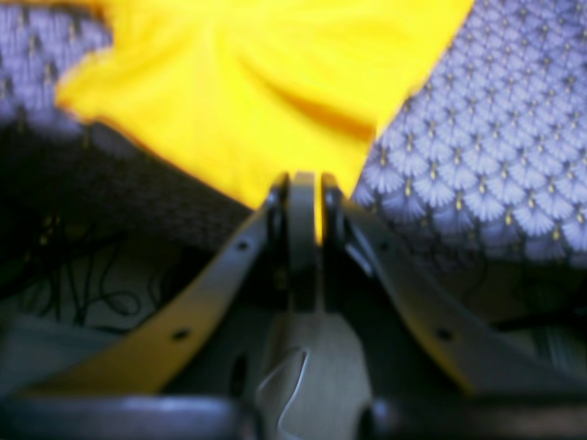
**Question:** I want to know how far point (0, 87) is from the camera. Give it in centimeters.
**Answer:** Roughly 22.6 cm

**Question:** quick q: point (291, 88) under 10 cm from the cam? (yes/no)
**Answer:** No

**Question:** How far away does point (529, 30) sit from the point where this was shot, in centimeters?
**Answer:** Roughly 31.5 cm

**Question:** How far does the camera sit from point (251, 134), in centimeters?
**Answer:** Roughly 22.9 cm

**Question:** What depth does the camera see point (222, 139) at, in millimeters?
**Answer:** Roughly 227 mm

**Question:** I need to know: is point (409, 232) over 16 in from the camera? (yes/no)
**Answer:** No

